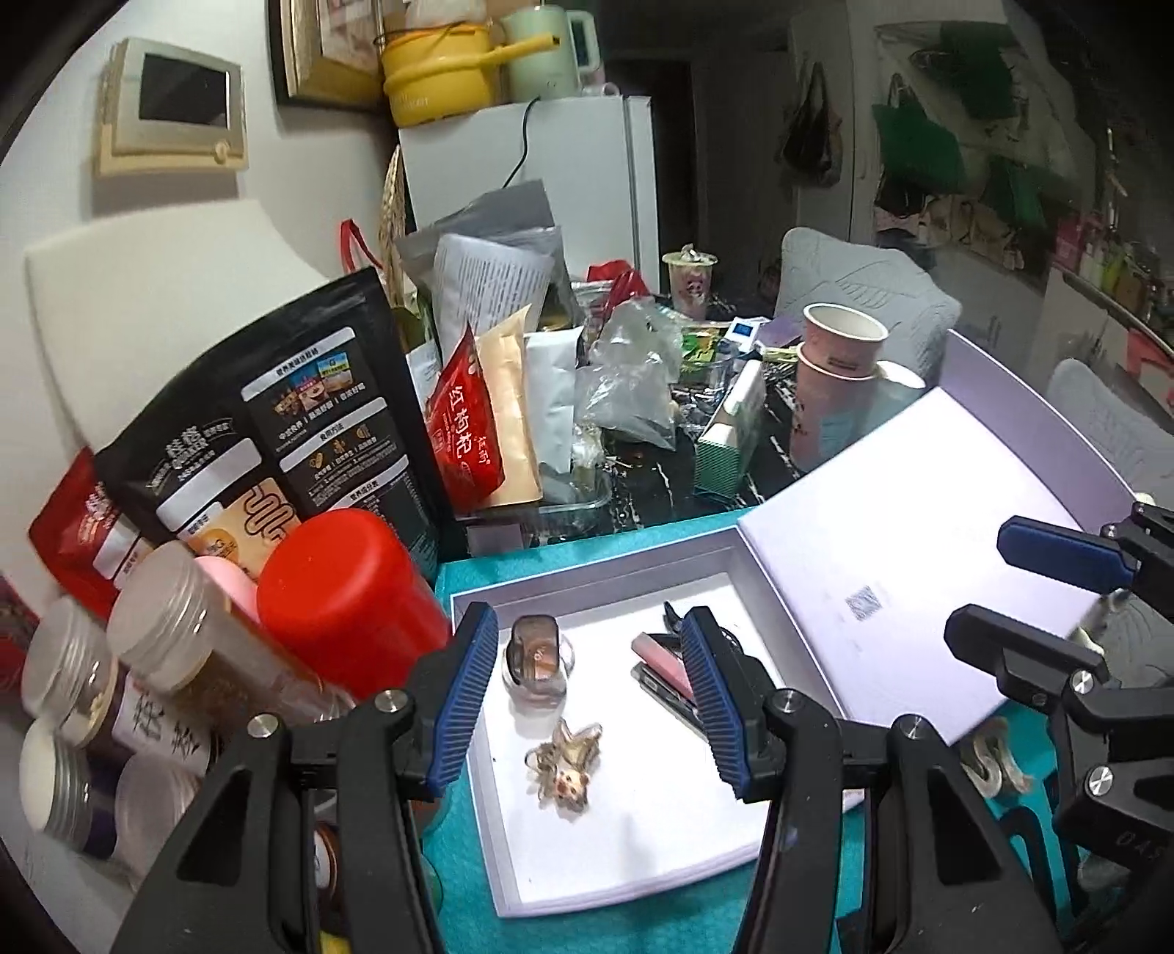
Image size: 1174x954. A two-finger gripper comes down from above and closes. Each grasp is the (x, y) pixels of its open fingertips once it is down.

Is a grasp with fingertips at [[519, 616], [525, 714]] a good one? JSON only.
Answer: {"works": true}

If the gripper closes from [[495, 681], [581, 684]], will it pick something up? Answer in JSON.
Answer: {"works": true}

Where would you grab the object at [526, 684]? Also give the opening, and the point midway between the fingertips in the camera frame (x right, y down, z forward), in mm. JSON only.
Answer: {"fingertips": [[500, 661], [579, 661]], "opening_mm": 55, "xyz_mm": [-31, 112, 292]}

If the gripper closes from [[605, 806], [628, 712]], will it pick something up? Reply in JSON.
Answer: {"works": false, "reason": "slips"}

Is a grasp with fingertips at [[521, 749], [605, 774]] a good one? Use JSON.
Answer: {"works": true}

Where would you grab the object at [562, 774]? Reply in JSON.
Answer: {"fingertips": [[520, 782], [616, 729]]}

